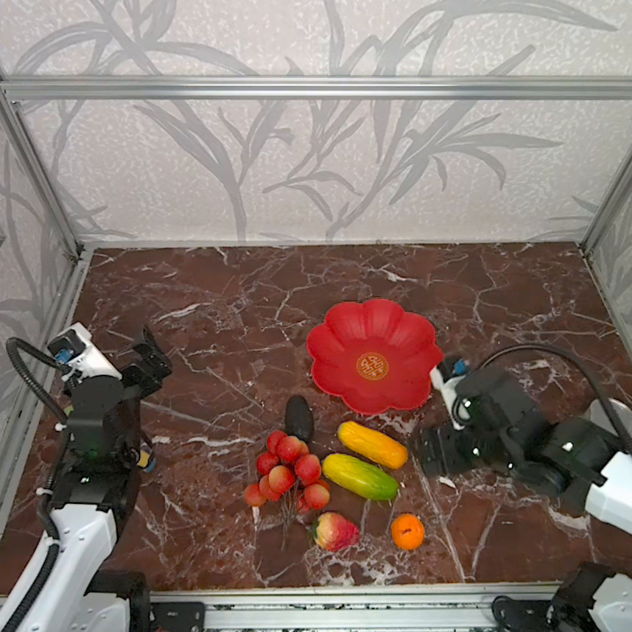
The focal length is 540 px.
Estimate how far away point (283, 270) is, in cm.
119.5
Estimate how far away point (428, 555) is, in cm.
82.4
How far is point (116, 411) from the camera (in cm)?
60.6
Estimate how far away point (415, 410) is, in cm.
97.8
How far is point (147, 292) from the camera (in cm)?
115.2
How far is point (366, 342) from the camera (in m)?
1.076
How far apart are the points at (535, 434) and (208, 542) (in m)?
0.522
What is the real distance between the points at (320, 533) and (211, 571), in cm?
17.4
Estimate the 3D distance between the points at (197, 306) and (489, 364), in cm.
63.9
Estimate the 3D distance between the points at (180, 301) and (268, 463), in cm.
42.0
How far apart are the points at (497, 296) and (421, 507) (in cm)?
49.5
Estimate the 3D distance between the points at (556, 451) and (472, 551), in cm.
36.8
